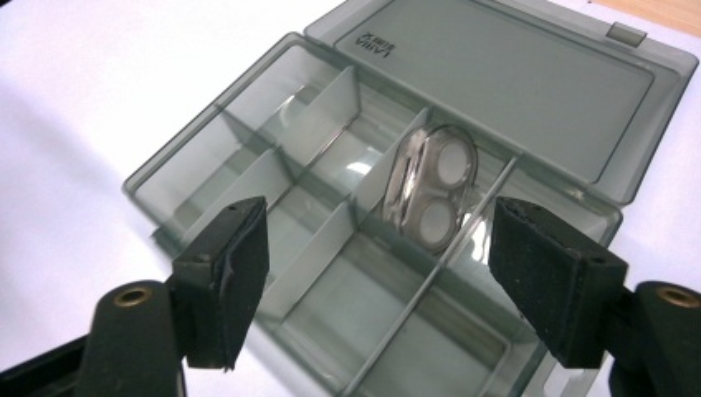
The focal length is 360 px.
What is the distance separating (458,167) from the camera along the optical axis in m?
0.174

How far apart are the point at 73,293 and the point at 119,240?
0.036 meters

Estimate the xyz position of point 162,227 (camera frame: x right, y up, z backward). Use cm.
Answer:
(-9.0, -1.4, -17.2)

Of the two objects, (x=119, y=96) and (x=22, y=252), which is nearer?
(x=22, y=252)

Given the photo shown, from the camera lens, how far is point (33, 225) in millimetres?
223

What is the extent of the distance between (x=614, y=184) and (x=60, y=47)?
407 millimetres

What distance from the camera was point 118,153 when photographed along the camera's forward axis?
0.240 meters

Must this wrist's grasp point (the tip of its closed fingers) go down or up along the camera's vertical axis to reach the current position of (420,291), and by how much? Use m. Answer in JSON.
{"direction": "down", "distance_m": 0.036}

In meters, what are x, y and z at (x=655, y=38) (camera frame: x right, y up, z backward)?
(0.199, 0.103, -0.232)

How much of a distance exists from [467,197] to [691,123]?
0.147 metres

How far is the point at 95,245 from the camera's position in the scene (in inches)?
8.40

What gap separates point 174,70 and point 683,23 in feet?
1.161

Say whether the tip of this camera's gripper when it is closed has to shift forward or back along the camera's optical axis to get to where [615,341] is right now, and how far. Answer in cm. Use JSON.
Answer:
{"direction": "back", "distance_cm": 4.9}

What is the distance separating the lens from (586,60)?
0.226 metres

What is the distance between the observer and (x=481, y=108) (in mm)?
218

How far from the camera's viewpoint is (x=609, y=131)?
20.3 centimetres

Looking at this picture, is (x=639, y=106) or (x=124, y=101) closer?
(x=639, y=106)

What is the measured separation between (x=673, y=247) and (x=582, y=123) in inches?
3.09

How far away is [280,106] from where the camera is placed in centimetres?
23.9

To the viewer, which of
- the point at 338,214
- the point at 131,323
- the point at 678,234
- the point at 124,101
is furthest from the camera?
the point at 124,101

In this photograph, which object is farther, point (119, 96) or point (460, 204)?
point (119, 96)

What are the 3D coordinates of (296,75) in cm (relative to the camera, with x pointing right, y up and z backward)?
(-3.4, 7.9, -23.1)

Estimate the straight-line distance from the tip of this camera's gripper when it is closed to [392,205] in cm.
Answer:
5.5

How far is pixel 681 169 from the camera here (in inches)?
7.70

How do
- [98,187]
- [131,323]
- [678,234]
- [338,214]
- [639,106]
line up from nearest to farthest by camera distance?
[131,323] → [338,214] → [678,234] → [639,106] → [98,187]

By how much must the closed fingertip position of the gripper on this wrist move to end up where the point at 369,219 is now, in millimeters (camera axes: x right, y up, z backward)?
(1, -4, -60)
